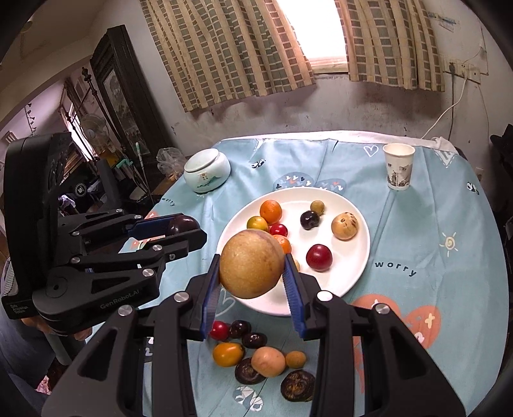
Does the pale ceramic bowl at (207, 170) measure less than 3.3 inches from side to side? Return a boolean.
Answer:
false
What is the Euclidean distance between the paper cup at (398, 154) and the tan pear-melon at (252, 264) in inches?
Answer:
13.9
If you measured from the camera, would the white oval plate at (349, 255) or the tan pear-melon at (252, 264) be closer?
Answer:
tan pear-melon
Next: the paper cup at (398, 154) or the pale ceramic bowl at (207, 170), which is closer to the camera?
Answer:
paper cup
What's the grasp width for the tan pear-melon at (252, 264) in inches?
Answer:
1.3
